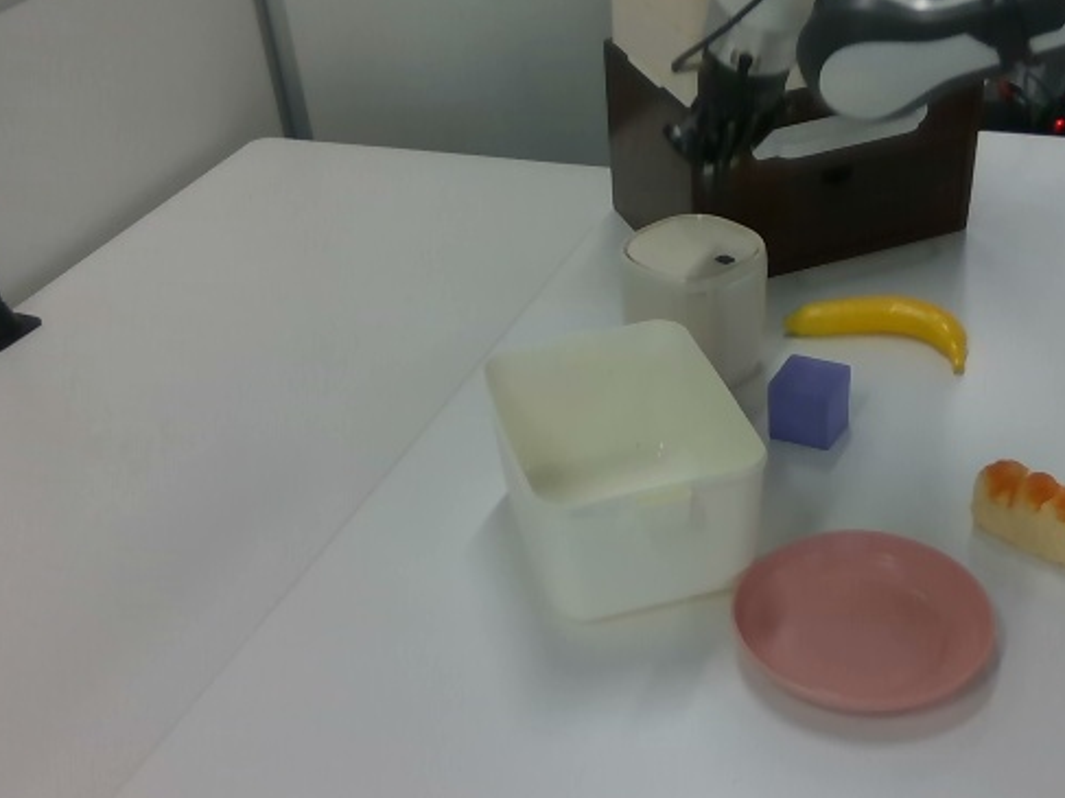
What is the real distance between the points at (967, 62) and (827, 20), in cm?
10.0
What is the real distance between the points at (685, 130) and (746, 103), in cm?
6.7
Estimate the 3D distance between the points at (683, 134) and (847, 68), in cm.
24.8
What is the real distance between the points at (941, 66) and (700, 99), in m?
0.267
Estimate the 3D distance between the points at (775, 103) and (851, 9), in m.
0.207
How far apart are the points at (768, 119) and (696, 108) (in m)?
0.085
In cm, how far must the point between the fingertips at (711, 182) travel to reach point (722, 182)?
1.6
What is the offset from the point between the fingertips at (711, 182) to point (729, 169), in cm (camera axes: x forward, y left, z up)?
-2.7, -1.4, 0.6
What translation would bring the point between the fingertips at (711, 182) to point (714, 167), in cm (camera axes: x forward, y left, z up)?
-3.6, 0.1, 0.6
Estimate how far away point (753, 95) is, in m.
1.102
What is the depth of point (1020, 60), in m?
0.907
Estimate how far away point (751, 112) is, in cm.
112.0
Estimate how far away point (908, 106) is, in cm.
95.2
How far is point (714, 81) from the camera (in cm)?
110.8
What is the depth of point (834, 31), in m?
0.925
